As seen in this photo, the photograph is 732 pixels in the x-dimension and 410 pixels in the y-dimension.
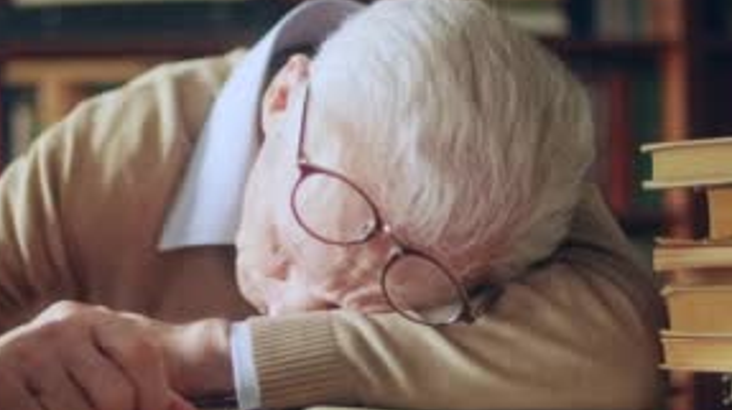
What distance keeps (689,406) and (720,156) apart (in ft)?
0.96

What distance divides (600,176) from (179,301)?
1774mm

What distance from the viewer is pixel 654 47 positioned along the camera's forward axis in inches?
127

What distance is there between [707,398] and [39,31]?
2088 millimetres

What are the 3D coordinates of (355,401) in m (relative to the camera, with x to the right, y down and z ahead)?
(-0.01, 0.14, 1.05)

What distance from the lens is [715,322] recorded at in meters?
0.96

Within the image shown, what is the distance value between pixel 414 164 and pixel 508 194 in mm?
74

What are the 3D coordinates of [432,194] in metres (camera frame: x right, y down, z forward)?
(0.05, -0.01, 1.09)

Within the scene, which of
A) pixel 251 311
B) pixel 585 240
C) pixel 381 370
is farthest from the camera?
pixel 251 311

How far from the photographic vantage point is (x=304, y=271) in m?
1.22

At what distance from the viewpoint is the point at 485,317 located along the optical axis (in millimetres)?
1113

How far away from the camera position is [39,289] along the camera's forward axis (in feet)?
5.44

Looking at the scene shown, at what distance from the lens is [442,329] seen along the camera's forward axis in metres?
1.08

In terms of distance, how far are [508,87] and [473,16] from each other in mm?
100

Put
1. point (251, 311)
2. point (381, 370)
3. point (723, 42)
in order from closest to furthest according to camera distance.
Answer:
point (381, 370), point (251, 311), point (723, 42)

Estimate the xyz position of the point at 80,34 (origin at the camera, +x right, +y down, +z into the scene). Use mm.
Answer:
(-582, -349, 2960)

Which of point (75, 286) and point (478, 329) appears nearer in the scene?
point (478, 329)

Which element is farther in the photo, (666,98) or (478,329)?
(666,98)

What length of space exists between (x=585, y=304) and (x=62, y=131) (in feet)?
2.53

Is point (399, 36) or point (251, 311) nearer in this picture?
point (399, 36)

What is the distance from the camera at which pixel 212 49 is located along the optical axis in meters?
2.99

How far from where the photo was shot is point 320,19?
1531 mm

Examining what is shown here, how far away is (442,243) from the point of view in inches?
43.5
